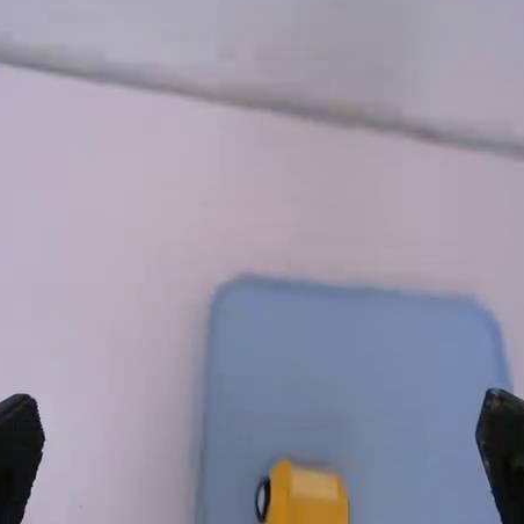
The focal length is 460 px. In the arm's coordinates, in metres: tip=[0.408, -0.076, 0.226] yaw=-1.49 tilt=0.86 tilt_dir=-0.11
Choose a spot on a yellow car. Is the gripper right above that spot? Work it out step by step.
Yellow car: pixel (296, 494)
Going straight down, the gripper lands at: (182, 432)
Offset right in the image ≈ 0.073 m
Offset up in the image ≈ -0.039 m
Image right, in the arm's axes = (cos(yaw), sin(yaw)) = (cos(-1.49), sin(-1.49)) = (0.081, -0.997)
Image up, in the arm's axes = (-sin(yaw), cos(yaw)) = (0.997, 0.081)
Move = offset right × image right + offset up × image up = 0.073 × (0.081, -0.997) + (-0.039) × (0.997, 0.081) = (-0.033, -0.076) m
New position = tip + move = (0.408, -0.076) + (-0.033, -0.076) = (0.375, -0.152) m
Length of the move = √((-0.033)² + (-0.076)²) = 0.083 m
Lined up (within 0.02 m)? 0.083 ≥ 0.02, so no
